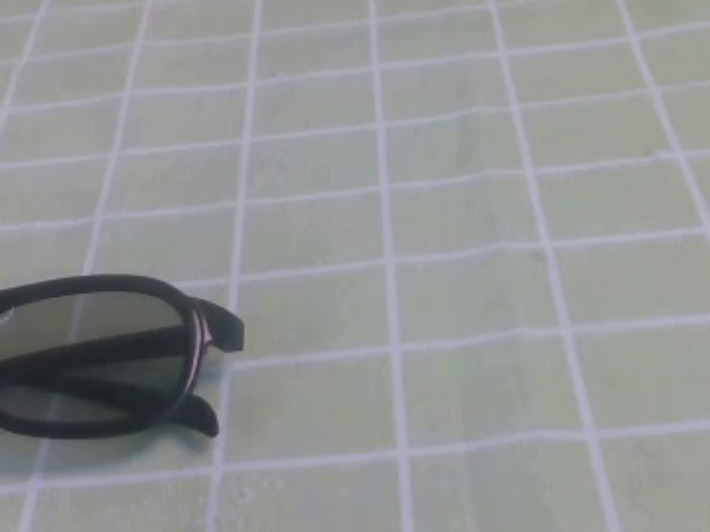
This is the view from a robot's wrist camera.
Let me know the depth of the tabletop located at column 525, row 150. I'd estimate 0.414 meters.
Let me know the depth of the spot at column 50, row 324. I'd estimate 0.361 meters.
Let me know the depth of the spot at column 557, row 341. I'd estimate 0.335 meters.
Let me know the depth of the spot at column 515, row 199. I'd estimate 0.392 meters.
